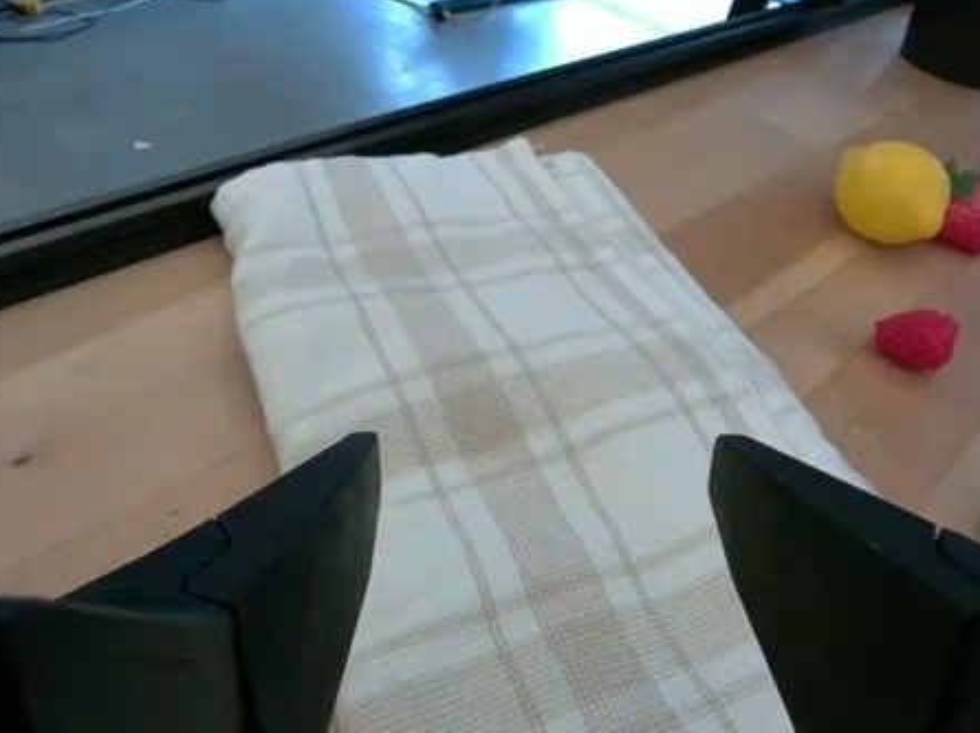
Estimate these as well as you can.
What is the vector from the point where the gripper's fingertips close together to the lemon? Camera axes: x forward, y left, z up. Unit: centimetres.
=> (21.1, -18.3, 9.2)
